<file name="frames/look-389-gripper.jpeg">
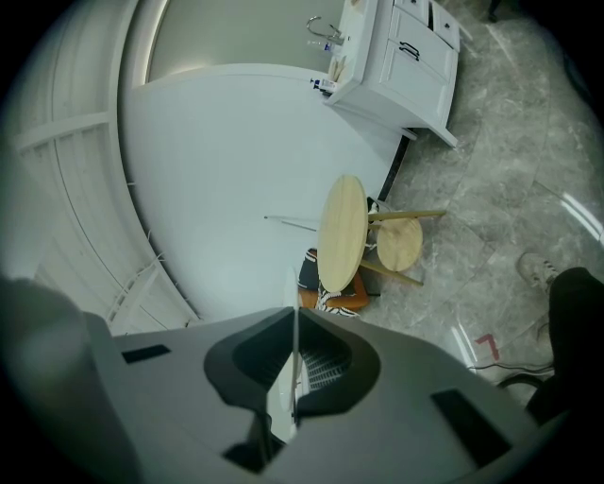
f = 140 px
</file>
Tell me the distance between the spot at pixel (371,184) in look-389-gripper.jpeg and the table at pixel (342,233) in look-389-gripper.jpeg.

Around 0.85 meters, point to point.

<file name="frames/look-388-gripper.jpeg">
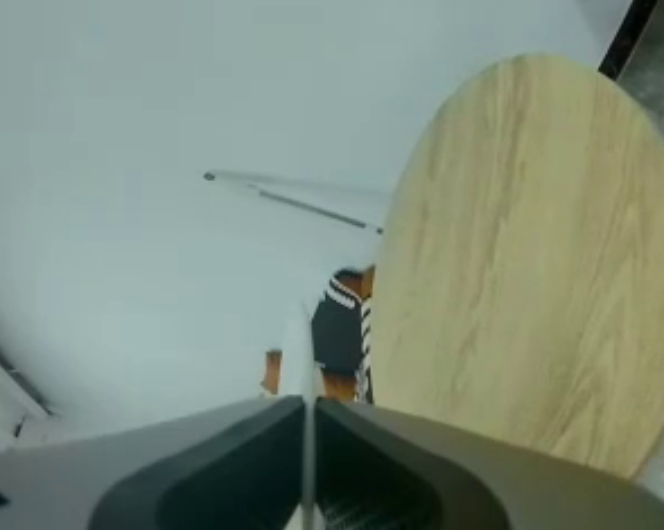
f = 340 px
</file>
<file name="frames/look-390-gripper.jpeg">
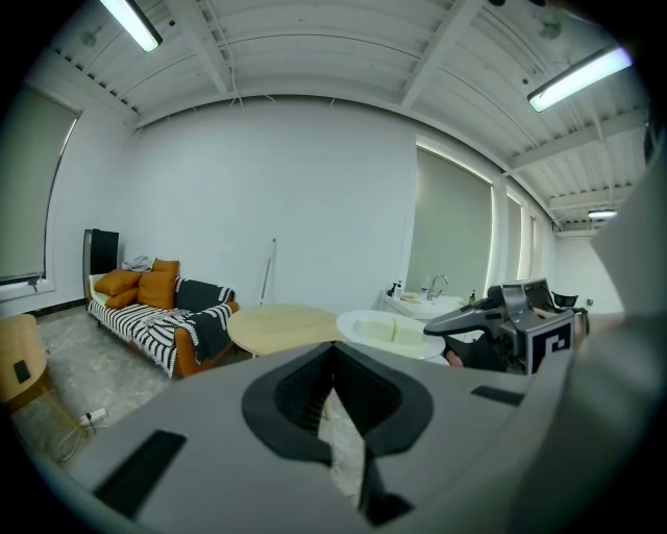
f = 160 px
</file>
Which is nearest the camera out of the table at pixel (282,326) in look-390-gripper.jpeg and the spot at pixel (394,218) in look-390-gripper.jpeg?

Pretty sure it's the table at pixel (282,326) in look-390-gripper.jpeg.

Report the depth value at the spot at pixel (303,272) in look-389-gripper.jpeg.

Somewhere near 1.75 meters.

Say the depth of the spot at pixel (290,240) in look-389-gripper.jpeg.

The depth is 1.50 meters.

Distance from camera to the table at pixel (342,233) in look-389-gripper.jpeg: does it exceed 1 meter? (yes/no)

No

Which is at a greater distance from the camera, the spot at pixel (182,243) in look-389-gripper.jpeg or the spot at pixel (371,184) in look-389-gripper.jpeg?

The spot at pixel (182,243) in look-389-gripper.jpeg is deeper.

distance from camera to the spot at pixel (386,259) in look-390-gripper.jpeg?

Roughly 1.35 meters.

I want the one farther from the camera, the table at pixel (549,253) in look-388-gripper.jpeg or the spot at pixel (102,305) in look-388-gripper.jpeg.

The spot at pixel (102,305) in look-388-gripper.jpeg, I'd say.

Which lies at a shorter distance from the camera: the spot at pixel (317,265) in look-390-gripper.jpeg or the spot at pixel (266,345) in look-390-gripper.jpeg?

The spot at pixel (266,345) in look-390-gripper.jpeg is closer to the camera.

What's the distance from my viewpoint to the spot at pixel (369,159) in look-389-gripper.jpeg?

About 1.01 meters.

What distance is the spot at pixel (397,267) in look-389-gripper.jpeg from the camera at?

Its depth is about 0.73 meters.

